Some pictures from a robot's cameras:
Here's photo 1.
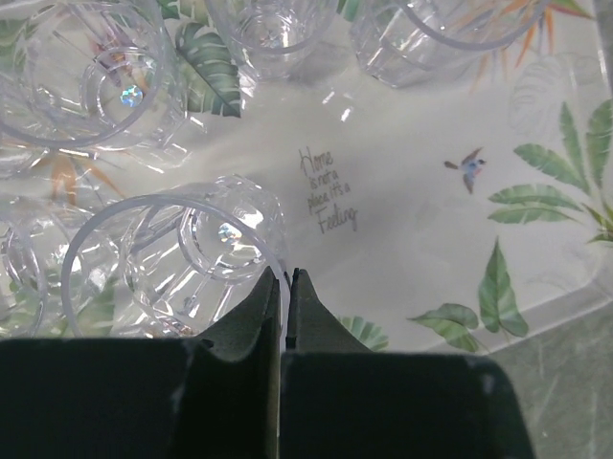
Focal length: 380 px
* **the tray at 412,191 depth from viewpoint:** 10.3 inches
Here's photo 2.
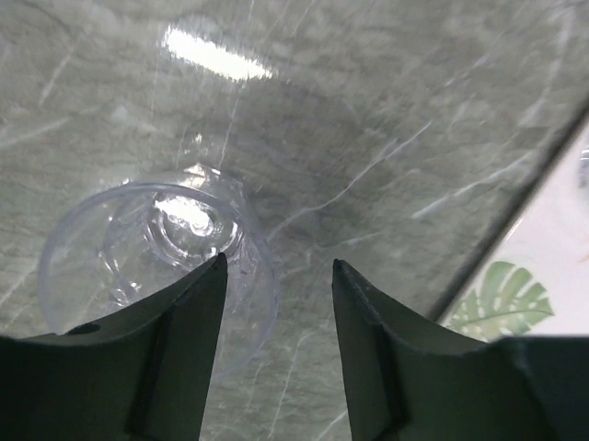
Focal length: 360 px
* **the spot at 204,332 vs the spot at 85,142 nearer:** The spot at 204,332
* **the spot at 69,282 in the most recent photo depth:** 8.5 inches
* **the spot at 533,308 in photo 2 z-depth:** 9.8 inches
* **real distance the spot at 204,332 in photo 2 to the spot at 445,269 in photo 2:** 7.1 inches
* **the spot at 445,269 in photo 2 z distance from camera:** 9.4 inches
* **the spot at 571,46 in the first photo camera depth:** 10.6 inches
